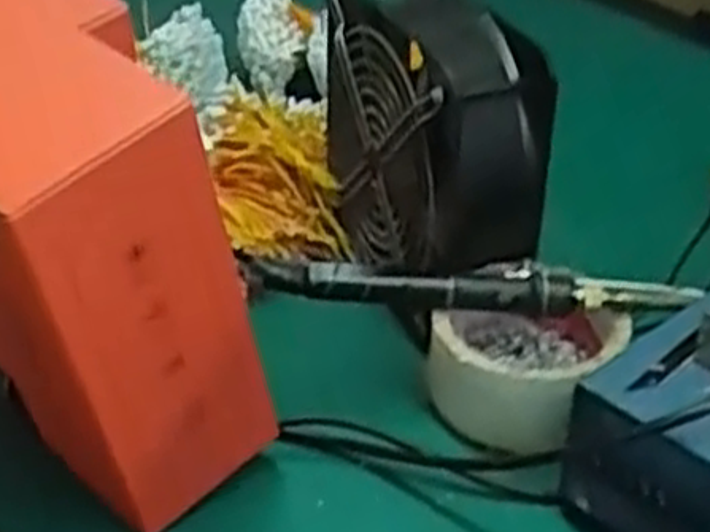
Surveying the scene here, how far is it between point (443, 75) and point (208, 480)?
0.200 meters

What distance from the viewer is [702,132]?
0.734m

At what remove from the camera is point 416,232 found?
1.873 ft

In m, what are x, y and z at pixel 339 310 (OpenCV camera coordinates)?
(-0.008, 0.022, 0.587)

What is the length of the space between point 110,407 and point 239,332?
5.7 cm

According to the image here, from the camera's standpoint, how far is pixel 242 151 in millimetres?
671

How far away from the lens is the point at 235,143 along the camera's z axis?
2.236 feet

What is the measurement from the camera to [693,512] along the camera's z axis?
443mm

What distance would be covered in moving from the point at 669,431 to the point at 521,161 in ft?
0.526

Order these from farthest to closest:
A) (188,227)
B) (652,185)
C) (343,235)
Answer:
(652,185), (343,235), (188,227)

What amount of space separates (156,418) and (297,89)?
372 mm

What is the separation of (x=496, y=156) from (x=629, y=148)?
0.264 metres

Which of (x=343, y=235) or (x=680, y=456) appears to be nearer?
(x=680, y=456)

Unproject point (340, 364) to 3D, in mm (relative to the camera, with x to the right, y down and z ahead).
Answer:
(-7, 50, 587)

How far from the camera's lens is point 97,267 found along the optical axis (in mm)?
388

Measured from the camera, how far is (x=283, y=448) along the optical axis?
1.698 ft

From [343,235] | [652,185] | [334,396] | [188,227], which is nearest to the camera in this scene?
[188,227]

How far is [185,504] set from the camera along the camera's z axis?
18.85 inches

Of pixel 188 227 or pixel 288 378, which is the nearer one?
pixel 188 227

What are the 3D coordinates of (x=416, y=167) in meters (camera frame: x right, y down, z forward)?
(0.029, -0.046, 0.553)

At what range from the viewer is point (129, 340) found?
0.417 meters

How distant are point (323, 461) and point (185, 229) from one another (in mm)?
151

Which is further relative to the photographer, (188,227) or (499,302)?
(499,302)
